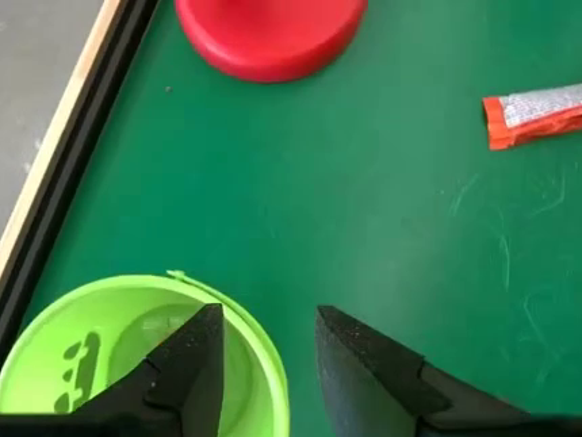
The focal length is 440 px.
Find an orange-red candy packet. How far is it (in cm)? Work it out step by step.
Pixel: (535, 114)
Edges: (556, 89), (563, 131)
Size in the image = √((563 − 556)² + (131 − 89)²) = 43 px
Actual size ≈ 3.2 cm
Depth = focal length × actual size ÷ size in the image = 440 × 3.2 ÷ 43 = 32.7 cm
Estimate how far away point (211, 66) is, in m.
0.342
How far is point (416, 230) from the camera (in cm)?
32.2
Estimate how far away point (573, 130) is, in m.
0.317
